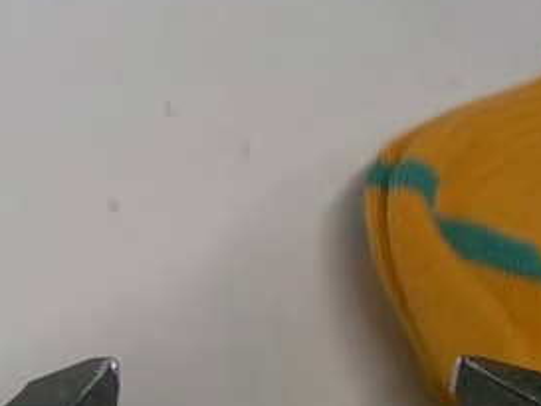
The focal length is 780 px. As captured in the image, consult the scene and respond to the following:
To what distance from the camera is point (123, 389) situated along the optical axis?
116 millimetres

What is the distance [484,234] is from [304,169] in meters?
0.039

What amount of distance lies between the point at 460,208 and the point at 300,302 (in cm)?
3.4

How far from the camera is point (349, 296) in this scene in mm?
144

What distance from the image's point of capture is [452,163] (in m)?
0.152

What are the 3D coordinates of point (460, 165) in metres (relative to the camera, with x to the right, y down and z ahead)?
(0.036, -0.007, 0.153)

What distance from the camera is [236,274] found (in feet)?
0.452

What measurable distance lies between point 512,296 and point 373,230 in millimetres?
27

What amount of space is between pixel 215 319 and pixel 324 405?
23 millimetres

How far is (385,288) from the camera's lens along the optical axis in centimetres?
14.9

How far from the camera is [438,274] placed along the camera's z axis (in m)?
0.135

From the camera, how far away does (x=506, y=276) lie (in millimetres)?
139

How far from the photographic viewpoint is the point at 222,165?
155 mm

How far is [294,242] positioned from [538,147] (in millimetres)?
59

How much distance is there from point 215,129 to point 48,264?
4.9 cm

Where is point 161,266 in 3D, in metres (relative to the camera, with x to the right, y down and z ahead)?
(-0.019, 0.011, 0.134)

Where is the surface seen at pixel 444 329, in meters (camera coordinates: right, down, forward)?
(0.028, 0.021, 0.130)

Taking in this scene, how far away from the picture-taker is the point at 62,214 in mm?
135
